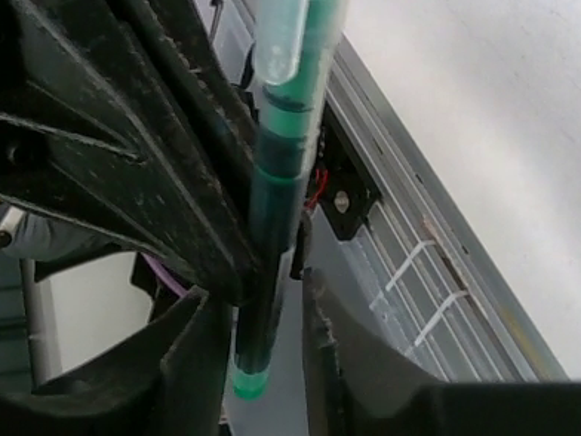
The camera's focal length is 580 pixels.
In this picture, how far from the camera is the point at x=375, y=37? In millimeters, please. Approximately 471 millimeters
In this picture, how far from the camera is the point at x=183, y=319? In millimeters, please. Approximately 106 millimeters
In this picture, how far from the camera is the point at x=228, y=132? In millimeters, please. Approximately 116 millimeters
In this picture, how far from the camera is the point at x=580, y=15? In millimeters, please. Approximately 307 millimeters
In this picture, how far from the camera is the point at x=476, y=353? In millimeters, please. Approximately 398 millimeters
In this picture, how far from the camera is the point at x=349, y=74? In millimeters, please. Approximately 510 millimeters
